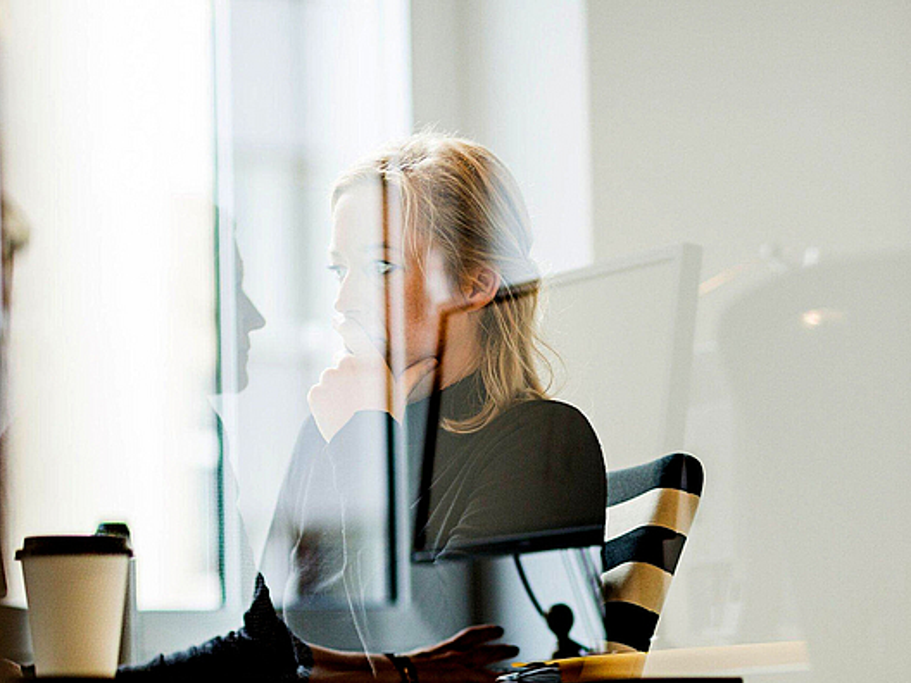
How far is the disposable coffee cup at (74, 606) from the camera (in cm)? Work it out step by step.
Edge pixels: (74, 535), (74, 677)
Physical span ~ 10.8 cm
Apparent span = 677 - 535 = 142 px
Focal length ~ 2620 px
Depth = focal length * physical span / apparent span = 2620 * 10.8 / 142 = 199.3 cm
